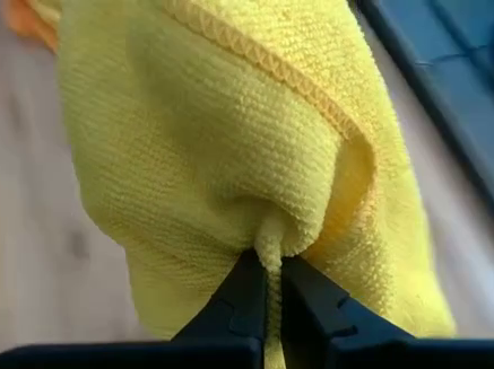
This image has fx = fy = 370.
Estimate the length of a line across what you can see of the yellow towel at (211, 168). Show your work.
True size ~ 9.7 cm
Endpoints: (74, 169), (410, 168)
Size in pixels = sqrt((410 - 74)**2 + (169 - 168)**2) = 336 px
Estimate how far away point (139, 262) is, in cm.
11.5
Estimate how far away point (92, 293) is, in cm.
36.2
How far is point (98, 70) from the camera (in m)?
0.09
